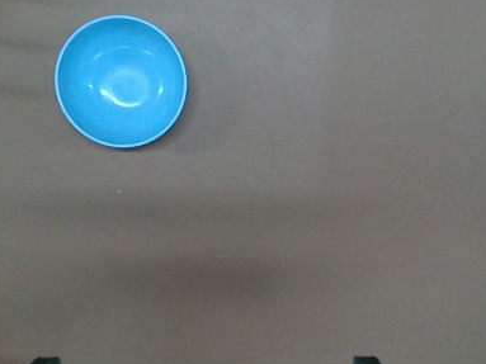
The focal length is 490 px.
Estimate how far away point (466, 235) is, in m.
0.620
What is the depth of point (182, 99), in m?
0.519
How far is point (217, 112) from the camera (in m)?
0.572
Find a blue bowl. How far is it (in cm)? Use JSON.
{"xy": [122, 81], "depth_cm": 54.6}
